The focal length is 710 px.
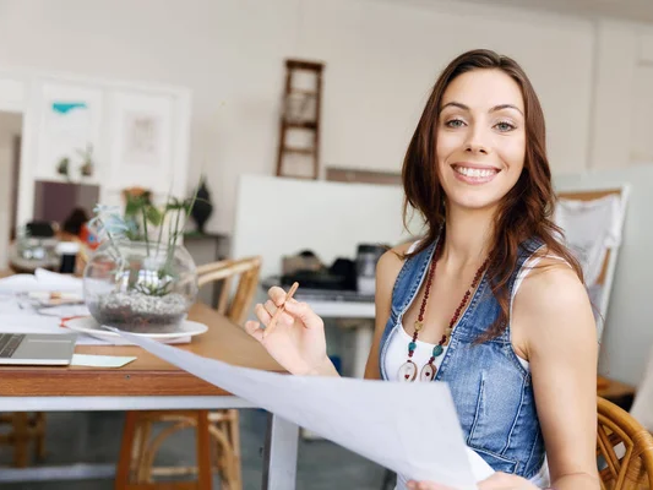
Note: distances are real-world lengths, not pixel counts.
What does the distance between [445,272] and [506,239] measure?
0.15m

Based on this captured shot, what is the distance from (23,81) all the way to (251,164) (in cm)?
209

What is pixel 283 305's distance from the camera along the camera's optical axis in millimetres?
1063

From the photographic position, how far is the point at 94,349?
1236 mm

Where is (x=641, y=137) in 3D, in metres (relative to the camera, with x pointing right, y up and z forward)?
(3.40, 1.16, 7.60)

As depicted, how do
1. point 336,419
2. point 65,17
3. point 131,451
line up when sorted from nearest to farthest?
point 336,419 → point 131,451 → point 65,17

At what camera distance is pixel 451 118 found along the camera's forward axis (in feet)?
3.69

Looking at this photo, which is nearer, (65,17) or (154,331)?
(154,331)

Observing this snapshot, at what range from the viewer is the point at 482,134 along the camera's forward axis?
107 centimetres

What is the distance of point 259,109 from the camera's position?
6.78 meters

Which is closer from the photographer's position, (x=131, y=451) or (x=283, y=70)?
(x=131, y=451)

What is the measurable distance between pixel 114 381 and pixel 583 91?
292 inches

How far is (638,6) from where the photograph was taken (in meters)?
7.07

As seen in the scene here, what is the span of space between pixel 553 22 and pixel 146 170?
14.8 feet

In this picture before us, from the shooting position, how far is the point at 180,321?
55.8 inches

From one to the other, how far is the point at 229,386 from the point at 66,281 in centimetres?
145

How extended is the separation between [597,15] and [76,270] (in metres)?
6.47

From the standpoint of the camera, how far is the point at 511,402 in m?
1.00

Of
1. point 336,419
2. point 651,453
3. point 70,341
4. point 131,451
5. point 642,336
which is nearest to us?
point 336,419

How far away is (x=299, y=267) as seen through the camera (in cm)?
373

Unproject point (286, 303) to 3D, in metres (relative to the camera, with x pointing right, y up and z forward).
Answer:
(-0.06, -0.09, 1.07)

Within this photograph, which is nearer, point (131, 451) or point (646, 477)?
point (646, 477)

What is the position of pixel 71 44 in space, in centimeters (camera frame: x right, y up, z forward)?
(-225, 177, 633)
